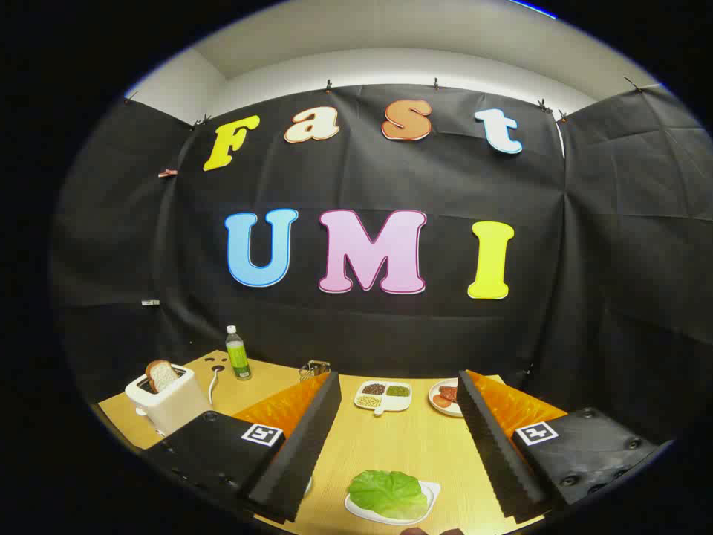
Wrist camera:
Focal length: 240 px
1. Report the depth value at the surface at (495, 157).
About 71.3 cm.
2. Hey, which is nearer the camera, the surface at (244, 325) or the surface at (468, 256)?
The surface at (468, 256).
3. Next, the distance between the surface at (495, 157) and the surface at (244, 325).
About 123.7 cm.
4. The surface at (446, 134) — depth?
About 74.1 cm.
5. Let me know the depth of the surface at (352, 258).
About 79.9 cm.
